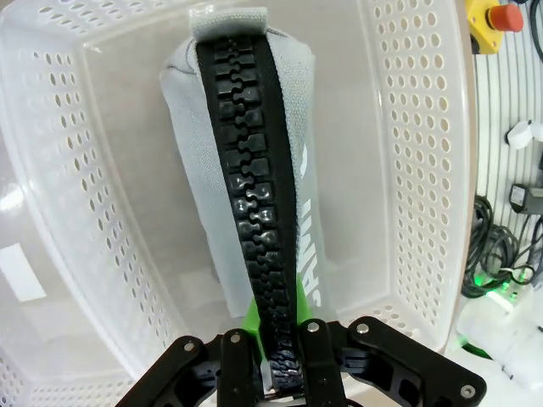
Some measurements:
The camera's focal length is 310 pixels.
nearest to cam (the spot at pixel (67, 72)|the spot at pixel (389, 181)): The spot at pixel (67, 72)
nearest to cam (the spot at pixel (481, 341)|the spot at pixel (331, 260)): The spot at pixel (331, 260)
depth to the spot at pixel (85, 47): 14.2 cm
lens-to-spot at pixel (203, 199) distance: 15.2 cm
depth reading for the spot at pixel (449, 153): 15.4 cm
